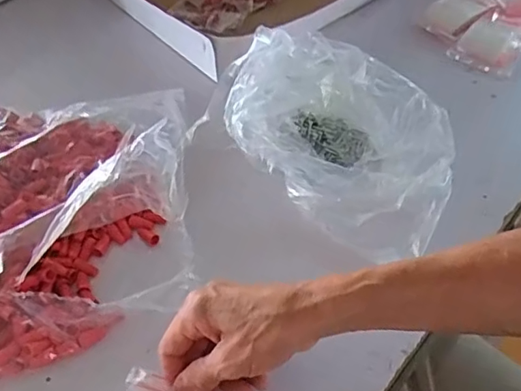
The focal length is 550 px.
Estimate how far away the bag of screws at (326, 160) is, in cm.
52.5
